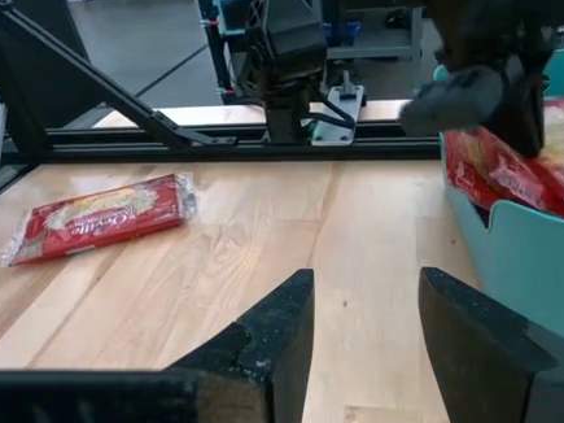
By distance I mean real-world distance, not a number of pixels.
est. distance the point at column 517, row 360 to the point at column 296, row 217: 37 cm
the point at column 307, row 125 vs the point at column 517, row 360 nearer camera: the point at column 517, row 360
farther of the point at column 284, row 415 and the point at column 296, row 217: the point at column 296, row 217
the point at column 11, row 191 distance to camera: 57 cm
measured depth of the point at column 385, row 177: 46 cm
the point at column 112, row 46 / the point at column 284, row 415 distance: 487 cm
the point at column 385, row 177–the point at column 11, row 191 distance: 47 cm
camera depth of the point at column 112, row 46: 433 cm
